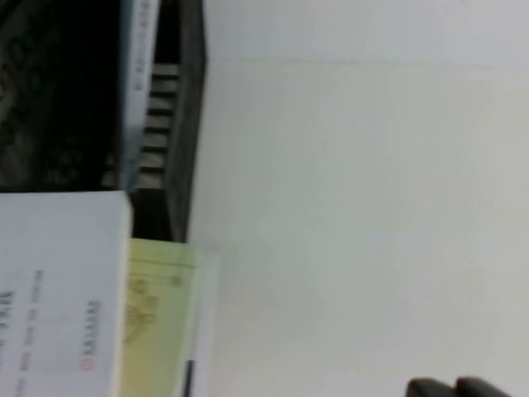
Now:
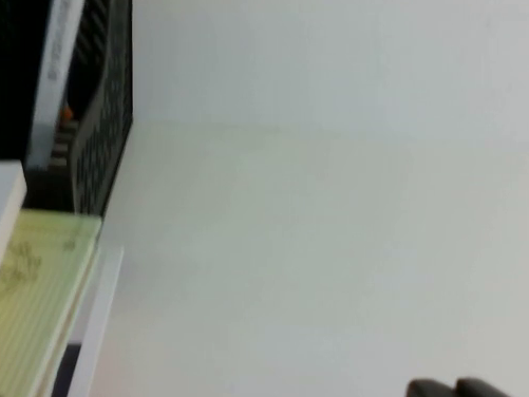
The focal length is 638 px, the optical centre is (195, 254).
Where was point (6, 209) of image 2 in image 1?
[121, 249]
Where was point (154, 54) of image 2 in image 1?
out of view
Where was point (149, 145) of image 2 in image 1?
[224, 89]
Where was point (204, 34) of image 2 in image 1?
out of view
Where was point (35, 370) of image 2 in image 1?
out of view
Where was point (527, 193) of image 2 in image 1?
out of view
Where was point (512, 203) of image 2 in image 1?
out of view
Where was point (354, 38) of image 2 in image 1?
out of view
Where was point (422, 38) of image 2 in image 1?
out of view
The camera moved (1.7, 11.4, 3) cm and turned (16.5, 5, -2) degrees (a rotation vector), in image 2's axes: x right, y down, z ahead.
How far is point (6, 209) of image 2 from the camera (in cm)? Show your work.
In image 1: (121, 249)
Lens distortion: small
Corrected for the turn = (121, 249) rotated by (-16.5, -5, 2) degrees = (56, 435)
Shift in y = 435 − 209 = 226 px
Pixels from centre = 435 − 254 = 181 px
Depth = (focal length × move down − pixels from centre × move ahead) / shift = (638 × 11.4 − 181 × 3) / 226 = (7273.2 − 543) / 226 = 6730.2 / 226 = 29.8 cm
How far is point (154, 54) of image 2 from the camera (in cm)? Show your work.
In image 1: out of view, so can't triangulate
Estimated depth ≈ 54.8 cm
